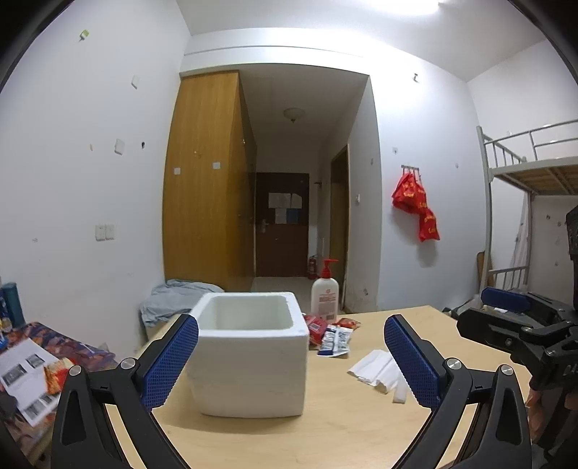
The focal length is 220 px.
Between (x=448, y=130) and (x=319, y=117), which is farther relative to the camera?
(x=319, y=117)

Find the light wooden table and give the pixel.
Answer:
[325, 425]

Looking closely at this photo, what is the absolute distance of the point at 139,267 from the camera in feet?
4.34

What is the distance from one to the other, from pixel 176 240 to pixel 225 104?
1.28m

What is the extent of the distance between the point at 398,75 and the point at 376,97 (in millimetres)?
518

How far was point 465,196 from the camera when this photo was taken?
1.76m

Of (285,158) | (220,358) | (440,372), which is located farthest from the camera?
(285,158)

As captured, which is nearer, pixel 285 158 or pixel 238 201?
pixel 238 201

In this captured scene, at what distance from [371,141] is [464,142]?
119.9 cm

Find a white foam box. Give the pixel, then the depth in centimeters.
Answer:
[249, 352], 25.8 centimeters

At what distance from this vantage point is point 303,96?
84.47 inches

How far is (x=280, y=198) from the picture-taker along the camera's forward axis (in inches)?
167.04

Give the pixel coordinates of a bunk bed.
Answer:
[527, 224]

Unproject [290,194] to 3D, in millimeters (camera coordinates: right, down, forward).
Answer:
(-2, -1115, 4246)

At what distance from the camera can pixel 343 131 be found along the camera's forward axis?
2555mm

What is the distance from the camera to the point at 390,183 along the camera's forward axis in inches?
66.48

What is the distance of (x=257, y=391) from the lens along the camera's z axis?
0.880 ft

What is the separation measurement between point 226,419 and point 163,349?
299 millimetres

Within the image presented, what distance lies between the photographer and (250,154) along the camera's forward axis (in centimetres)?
313.6

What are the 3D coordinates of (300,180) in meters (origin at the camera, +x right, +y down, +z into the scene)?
(0.204, -1.402, 4.224)
